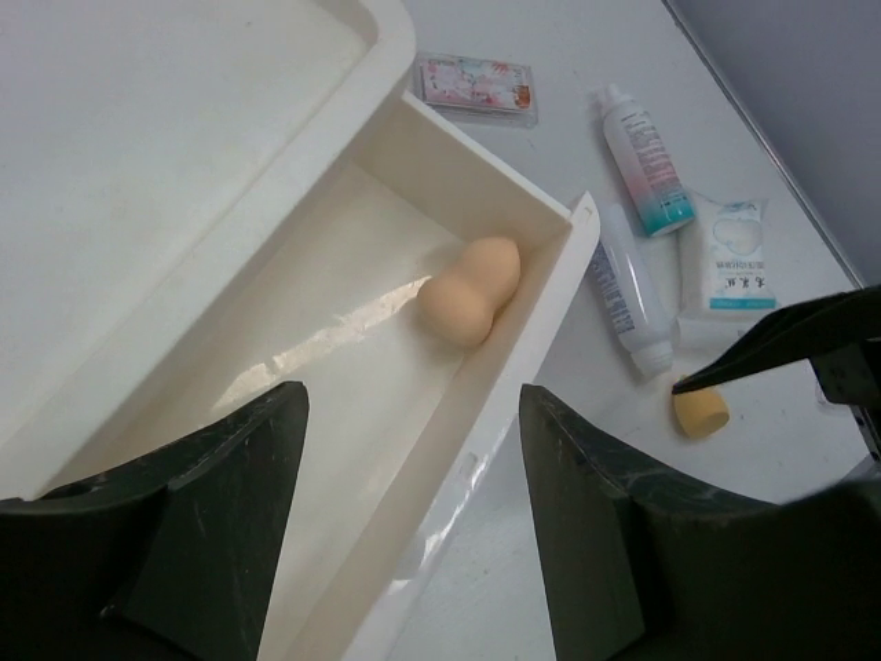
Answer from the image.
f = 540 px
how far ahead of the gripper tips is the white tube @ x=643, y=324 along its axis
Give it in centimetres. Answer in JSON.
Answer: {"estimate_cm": 21.9}
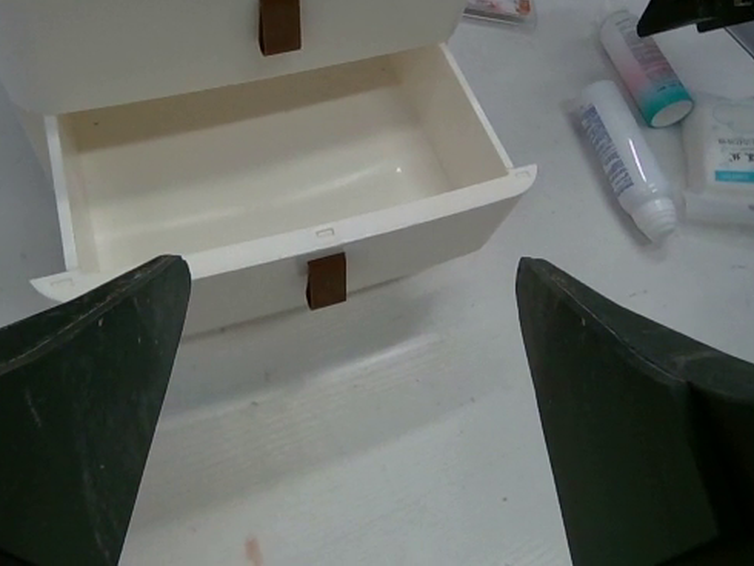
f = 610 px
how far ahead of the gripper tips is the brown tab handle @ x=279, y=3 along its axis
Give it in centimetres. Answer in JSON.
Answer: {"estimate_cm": 18.5}
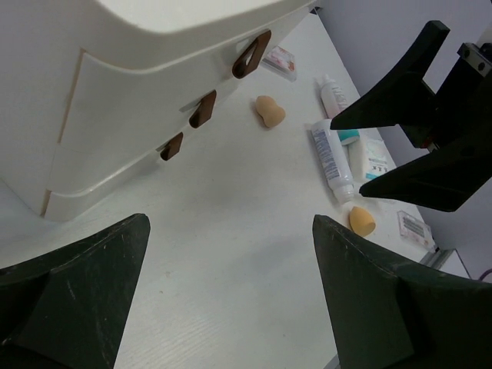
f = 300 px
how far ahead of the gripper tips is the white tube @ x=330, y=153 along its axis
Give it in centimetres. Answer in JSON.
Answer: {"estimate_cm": 31.1}
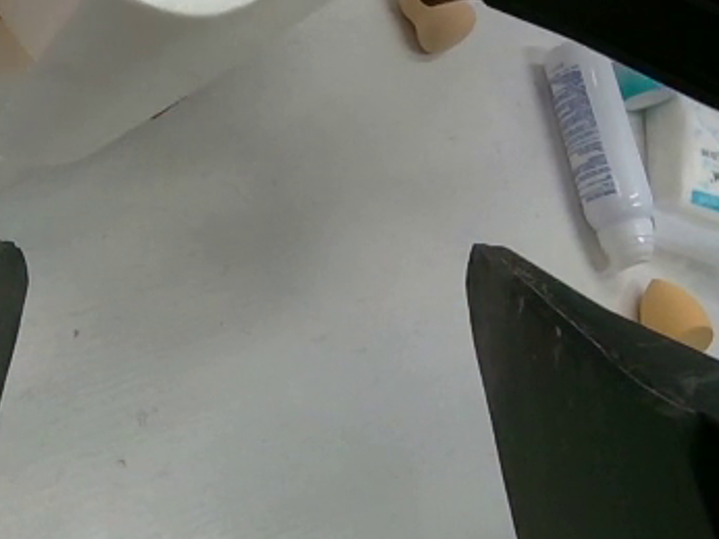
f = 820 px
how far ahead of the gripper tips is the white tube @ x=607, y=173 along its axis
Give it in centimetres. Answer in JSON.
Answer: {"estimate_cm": 25.3}
